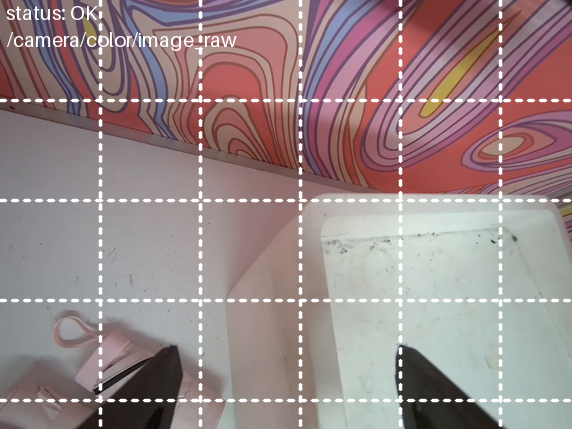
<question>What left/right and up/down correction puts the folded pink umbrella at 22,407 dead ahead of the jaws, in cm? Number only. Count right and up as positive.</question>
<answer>[-24.8, -16.6]</answer>
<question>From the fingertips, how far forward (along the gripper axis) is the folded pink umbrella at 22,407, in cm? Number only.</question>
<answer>7.4</answer>
